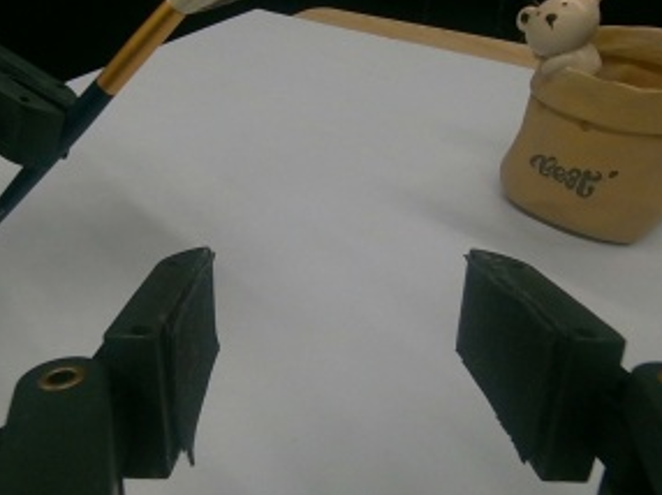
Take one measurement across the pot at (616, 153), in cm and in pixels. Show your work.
Physical size: about 10.2 cm
Opposite edges: (581, 234), (656, 28)
Size in pixels = sqrt((656 - 581)^2 + (234 - 28)^2) = 219 px
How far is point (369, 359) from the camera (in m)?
0.207
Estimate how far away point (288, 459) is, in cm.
17.9
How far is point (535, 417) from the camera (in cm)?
7.7
